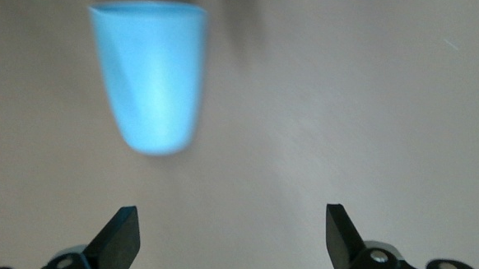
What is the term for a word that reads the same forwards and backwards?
A palindrome
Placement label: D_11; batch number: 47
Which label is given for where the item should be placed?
The placement label is D_11.
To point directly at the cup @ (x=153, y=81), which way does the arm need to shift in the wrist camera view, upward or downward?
Up in the wrist-cam view.
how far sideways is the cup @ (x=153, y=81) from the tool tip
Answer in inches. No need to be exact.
2 in to the left.
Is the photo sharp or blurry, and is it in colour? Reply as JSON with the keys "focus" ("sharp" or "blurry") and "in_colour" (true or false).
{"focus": "blurry", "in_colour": true}
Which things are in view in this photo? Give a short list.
Light blue cup, black gripper fingers, plain greyish surface
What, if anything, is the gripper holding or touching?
Nothing
